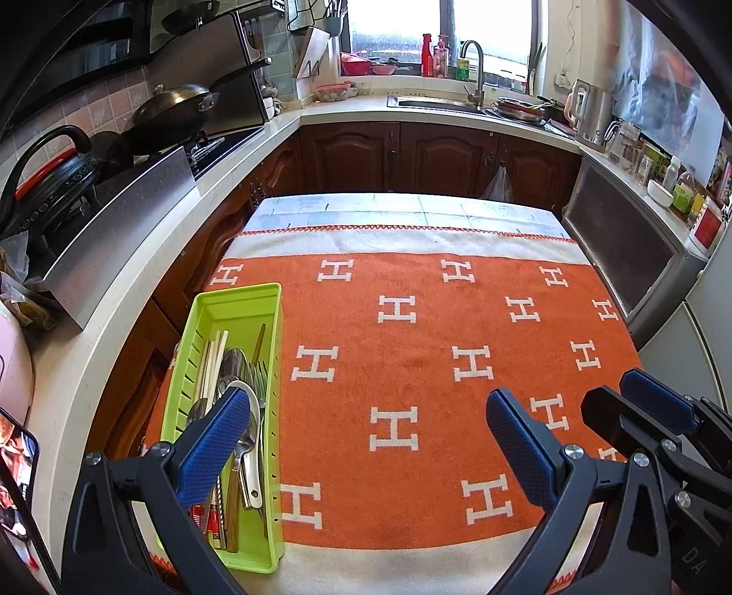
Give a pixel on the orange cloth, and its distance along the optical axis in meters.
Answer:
(421, 348), 0.310 meters

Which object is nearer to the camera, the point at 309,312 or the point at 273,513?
the point at 273,513

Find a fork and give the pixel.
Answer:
[262, 373]

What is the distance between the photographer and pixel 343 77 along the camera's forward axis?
41.30 inches

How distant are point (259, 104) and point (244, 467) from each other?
0.961 metres

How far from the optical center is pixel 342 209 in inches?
20.23

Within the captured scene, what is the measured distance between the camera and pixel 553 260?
40.8 cm

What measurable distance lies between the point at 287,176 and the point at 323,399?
2.532 ft

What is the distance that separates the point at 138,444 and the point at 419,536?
0.376m

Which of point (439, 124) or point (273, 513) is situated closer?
point (273, 513)

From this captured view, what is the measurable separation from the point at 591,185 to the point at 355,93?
111.9 centimetres

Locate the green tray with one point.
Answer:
[270, 321]

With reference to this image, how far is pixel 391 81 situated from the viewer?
1.060m

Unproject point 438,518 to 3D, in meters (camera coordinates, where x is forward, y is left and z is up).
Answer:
(0.192, -0.065, -0.182)

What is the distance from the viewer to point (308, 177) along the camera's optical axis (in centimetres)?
98.2

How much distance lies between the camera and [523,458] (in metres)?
0.073

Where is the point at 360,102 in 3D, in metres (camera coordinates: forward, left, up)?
(0.934, 0.014, 0.864)

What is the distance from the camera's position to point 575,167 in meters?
0.786

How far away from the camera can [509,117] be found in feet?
2.821

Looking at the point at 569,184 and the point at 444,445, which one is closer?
the point at 444,445
